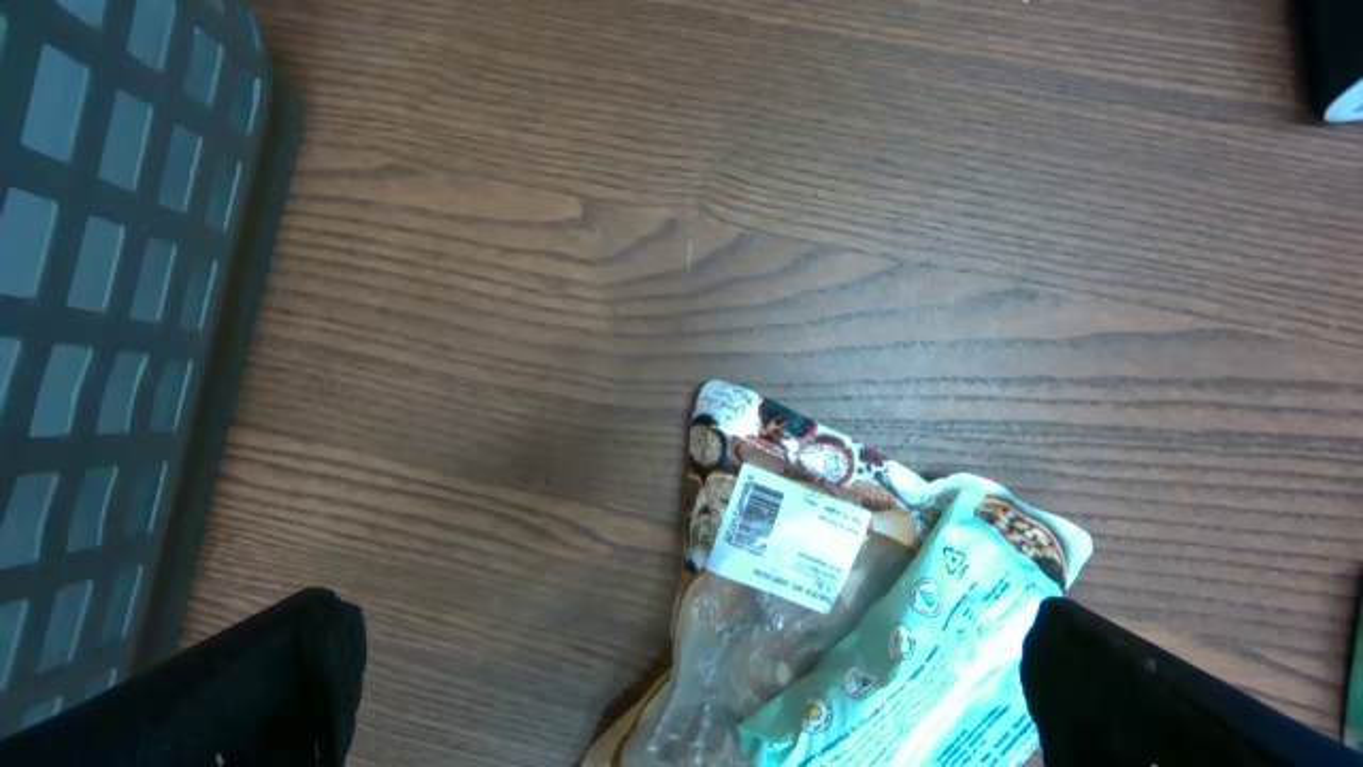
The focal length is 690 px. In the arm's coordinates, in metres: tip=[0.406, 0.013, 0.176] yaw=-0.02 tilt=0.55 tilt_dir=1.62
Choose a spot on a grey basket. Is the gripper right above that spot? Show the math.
Grey basket: pixel (135, 75)
Going straight down, the gripper lands at: (699, 520)
Error right in the image: about -0.156 m
Error up in the image: about 0.126 m
Image right, in the arm's axes = (cos(yaw), sin(yaw)) = (cos(-0.02), sin(-0.02)) = (1.000, -0.020)
Image up, in the arm's axes = (-sin(yaw), cos(yaw)) = (0.020, 1.000)
Move = error right * image right + error up * image up = -0.156 * (1.000, -0.020) + 0.126 * (0.020, 1.000) = (-0.153, 0.129) m
New position = tip + move = (0.406, 0.013) + (-0.153, 0.129) = (0.253, 0.142) m
Distance to move = sqrt((-0.153)^2 + 0.129^2) = 0.200 m
Lined up (within 0.02 m)? 0.200 >= 0.02, so no
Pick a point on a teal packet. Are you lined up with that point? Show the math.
Teal packet: pixel (906, 699)
Going straight down, the gripper lands at: (699, 520)
Error right in the image: about 0.068 m
Error up in the image: about -0.055 m
Image right, in the arm's axes = (cos(yaw), sin(yaw)) = (cos(-0.02), sin(-0.02)) = (1.000, -0.020)
Image up, in the arm's axes = (-sin(yaw), cos(yaw)) = (0.020, 1.000)
Move = error right * image right + error up * image up = 0.068 * (1.000, -0.020) + (-0.055) * (0.020, 1.000) = (0.067, -0.056) m
New position = tip + move = (0.406, 0.013) + (0.067, -0.056) = (0.473, -0.043) m
Distance to move = sqrt(0.067^2 + (-0.056)^2) = 0.087 m
Lined up (within 0.02 m)? 0.087 >= 0.02, so no
